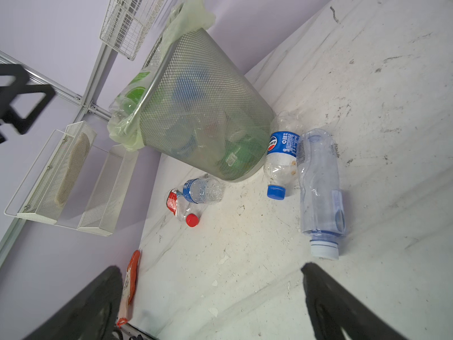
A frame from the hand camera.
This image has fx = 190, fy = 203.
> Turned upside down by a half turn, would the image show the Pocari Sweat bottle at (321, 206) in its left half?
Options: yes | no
yes
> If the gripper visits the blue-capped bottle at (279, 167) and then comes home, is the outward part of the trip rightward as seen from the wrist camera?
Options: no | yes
yes
